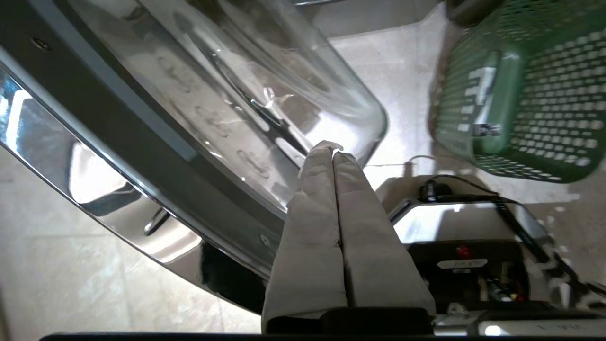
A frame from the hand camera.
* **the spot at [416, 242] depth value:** 72.2cm
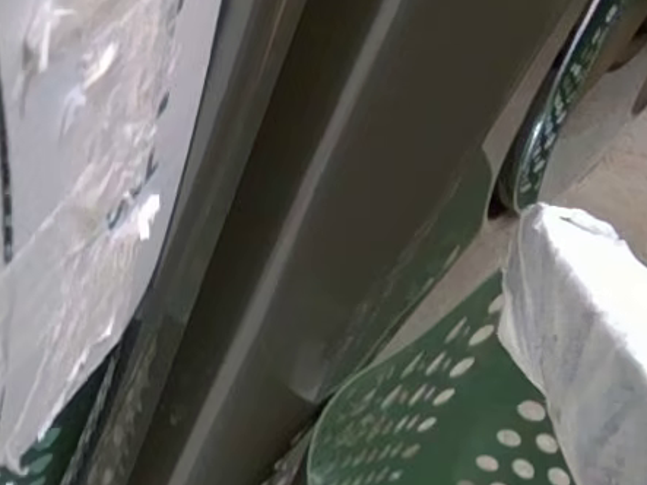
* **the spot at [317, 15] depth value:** 22.6cm
